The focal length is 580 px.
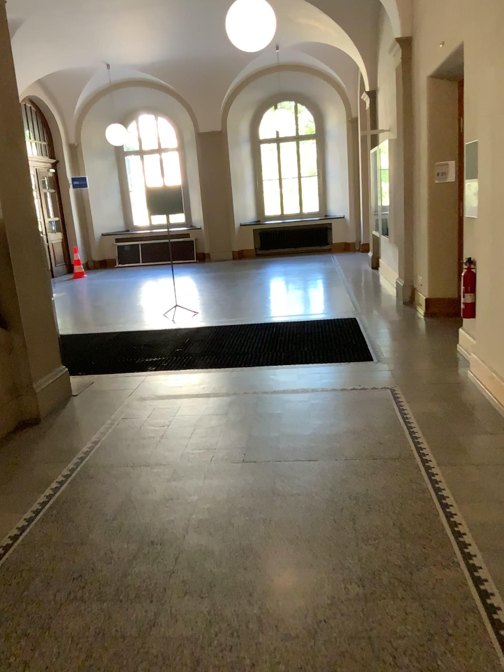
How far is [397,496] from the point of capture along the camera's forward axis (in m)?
2.96

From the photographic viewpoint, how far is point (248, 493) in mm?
3106

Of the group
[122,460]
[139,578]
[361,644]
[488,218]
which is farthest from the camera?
[488,218]

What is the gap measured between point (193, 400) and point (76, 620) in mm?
2442

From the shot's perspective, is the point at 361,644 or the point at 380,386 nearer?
the point at 361,644

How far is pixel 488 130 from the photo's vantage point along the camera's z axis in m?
3.92

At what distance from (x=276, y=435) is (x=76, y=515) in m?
1.37

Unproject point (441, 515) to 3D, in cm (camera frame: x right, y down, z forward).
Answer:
(89, 84, 275)

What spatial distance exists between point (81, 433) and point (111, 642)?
2150mm

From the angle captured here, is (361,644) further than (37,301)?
No

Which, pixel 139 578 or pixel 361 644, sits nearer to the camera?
pixel 361 644

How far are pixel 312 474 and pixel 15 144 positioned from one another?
10.2 ft

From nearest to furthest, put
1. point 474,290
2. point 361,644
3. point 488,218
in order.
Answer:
point 361,644, point 488,218, point 474,290

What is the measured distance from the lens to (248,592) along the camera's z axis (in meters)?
2.32

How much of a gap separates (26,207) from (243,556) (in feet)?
10.0

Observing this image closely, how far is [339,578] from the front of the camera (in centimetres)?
236

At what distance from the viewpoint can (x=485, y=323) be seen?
4.24 m

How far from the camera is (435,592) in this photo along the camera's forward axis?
2242mm

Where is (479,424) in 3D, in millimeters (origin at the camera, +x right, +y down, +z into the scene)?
(1471, 574, 3780)

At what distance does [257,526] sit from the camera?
2.79 meters

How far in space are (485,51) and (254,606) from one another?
3.63 metres

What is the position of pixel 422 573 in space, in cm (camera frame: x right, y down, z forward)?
(68, 95, 236)

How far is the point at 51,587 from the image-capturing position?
8.01 feet
